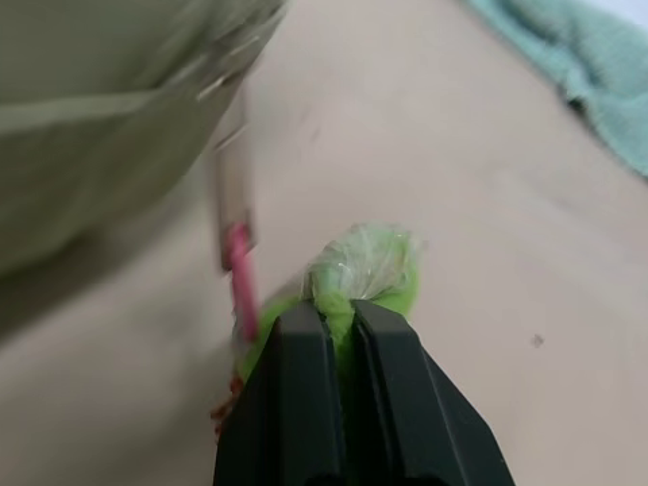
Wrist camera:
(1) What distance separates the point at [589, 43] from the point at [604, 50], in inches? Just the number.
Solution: 0.5
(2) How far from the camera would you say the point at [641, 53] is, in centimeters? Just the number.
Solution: 45.2
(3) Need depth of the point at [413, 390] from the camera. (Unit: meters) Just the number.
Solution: 0.069
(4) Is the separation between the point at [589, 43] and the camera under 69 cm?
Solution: Yep.
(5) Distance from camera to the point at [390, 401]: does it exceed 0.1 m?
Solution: Nope.
